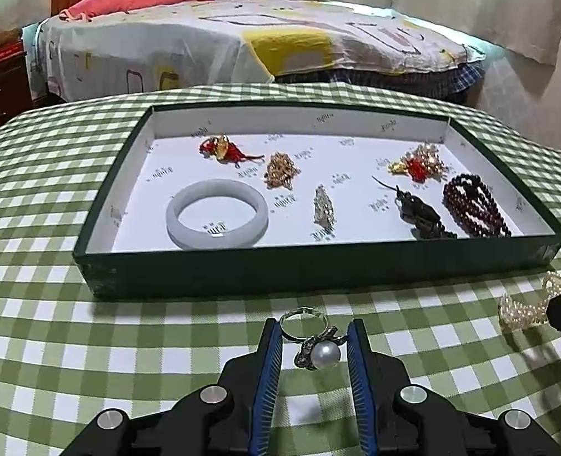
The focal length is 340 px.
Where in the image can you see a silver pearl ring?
(315,343)

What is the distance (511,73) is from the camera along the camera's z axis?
1.267m

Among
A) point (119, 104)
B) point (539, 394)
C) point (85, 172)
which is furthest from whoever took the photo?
point (119, 104)

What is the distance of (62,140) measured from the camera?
0.330 metres

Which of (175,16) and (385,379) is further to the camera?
(175,16)

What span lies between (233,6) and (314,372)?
1.513m

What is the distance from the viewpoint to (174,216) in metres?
0.217

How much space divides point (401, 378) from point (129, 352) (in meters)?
0.130

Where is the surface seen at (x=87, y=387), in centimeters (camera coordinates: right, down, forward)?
(-9.6, 7.4, 13.3)

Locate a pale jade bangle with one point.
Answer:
(218,221)

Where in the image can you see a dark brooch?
[418, 213]

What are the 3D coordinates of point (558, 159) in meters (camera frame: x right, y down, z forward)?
(0.453, -0.123, 0.419)

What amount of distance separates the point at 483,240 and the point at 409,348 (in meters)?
0.079

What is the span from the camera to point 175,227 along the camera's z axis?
0.210m

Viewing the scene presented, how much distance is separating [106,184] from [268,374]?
17.4cm

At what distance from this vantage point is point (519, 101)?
1302 mm

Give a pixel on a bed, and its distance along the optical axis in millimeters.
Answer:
(260, 38), 517 millimeters

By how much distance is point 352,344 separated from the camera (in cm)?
10.5

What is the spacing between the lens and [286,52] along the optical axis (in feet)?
1.841

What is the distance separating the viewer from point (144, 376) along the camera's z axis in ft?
0.467

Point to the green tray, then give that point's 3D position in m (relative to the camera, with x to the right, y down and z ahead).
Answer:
(315, 271), at (0.018, 0.023, 0.177)

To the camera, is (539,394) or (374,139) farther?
(374,139)
